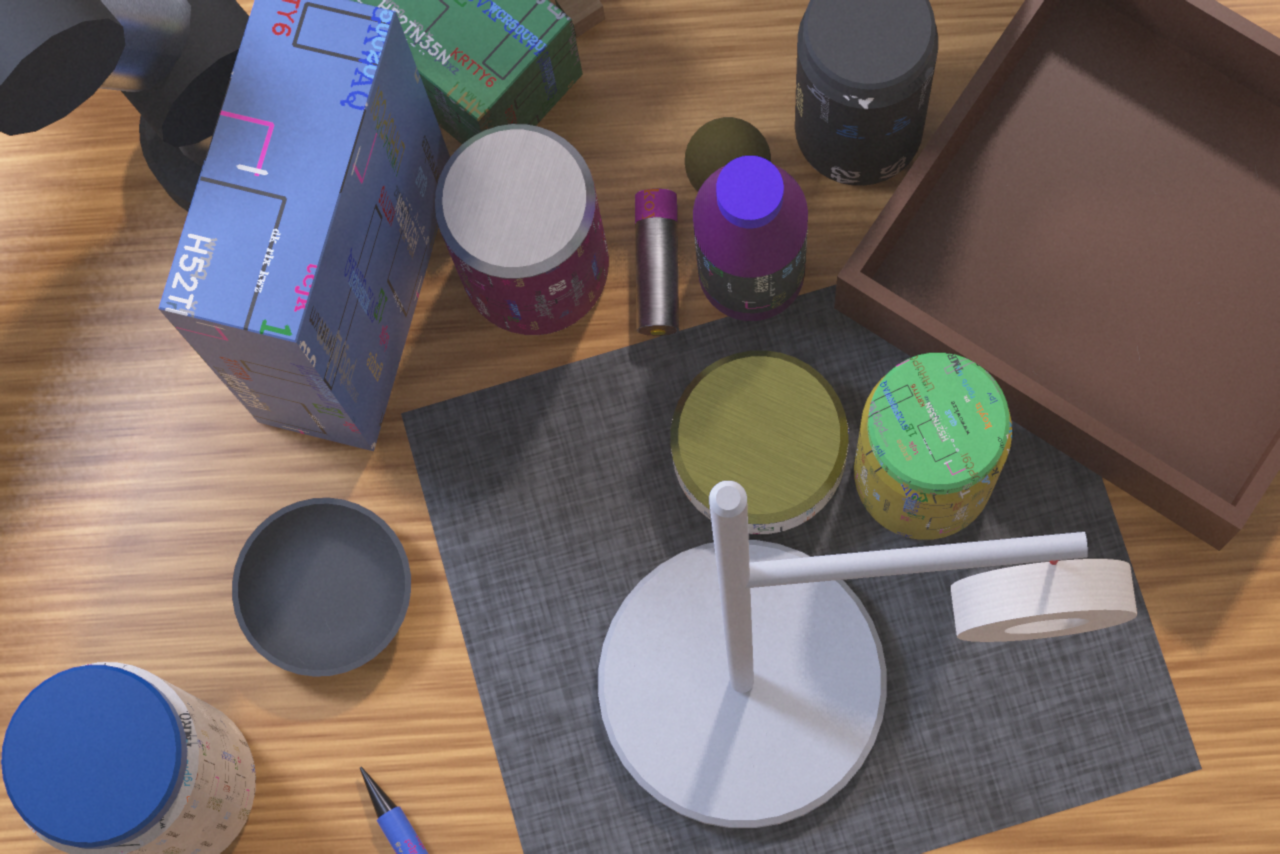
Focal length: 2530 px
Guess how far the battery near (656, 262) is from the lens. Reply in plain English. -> Roughly 124 cm from the viewpoint.
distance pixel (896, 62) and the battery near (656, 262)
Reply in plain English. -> Just about 17 cm.
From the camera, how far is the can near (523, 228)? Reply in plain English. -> Approximately 115 cm.
